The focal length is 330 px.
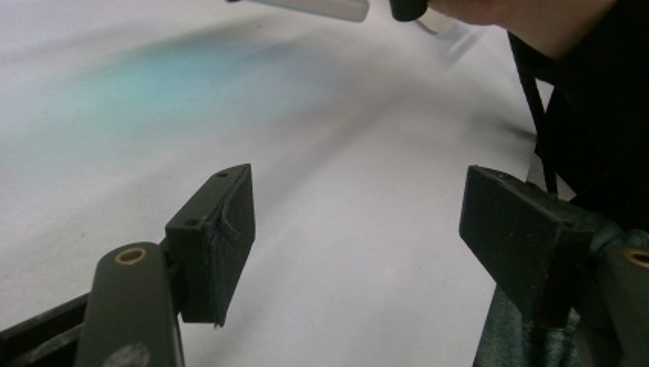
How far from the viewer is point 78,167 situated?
0.152 m

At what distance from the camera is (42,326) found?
56mm

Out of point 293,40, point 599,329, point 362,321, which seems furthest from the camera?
point 293,40

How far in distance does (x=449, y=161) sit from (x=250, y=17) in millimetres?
192

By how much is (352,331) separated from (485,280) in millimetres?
107

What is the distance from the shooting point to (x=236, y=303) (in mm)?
150

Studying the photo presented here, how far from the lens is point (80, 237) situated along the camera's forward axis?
13.8 centimetres

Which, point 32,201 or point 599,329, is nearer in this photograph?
point 599,329

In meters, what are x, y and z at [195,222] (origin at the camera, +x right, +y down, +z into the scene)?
(-0.027, 0.008, 0.069)

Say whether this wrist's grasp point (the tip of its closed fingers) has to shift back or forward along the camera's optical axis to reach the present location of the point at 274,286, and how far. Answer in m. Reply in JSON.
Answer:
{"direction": "forward", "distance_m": 0.050}

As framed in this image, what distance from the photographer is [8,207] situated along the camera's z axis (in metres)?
0.133

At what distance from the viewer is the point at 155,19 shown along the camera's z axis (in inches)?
8.46

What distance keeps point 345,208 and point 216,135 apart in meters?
0.087

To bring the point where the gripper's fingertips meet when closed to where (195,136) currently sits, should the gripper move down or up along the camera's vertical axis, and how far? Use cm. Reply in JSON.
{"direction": "up", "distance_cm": 2.8}

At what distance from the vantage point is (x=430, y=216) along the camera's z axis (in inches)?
8.98

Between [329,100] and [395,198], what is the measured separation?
0.086 m

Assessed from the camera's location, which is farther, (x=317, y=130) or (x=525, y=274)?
(x=317, y=130)

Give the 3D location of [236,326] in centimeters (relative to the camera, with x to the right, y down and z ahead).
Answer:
(-3.9, 6.3, 14.5)

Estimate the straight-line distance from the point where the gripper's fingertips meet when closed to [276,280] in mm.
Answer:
76

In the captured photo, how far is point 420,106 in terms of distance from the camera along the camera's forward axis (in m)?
0.287

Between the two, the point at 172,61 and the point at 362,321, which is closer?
the point at 362,321

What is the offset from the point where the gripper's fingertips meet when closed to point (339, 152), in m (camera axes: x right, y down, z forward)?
(0.000, -0.023, 0.111)

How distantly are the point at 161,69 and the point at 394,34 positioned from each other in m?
0.228

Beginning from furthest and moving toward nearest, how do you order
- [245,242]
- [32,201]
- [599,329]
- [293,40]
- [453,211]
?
[293,40] → [453,211] → [32,201] → [245,242] → [599,329]

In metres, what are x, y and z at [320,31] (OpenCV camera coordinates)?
(-0.004, -0.130, 0.283)

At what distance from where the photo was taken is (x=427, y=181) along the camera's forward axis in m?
0.244
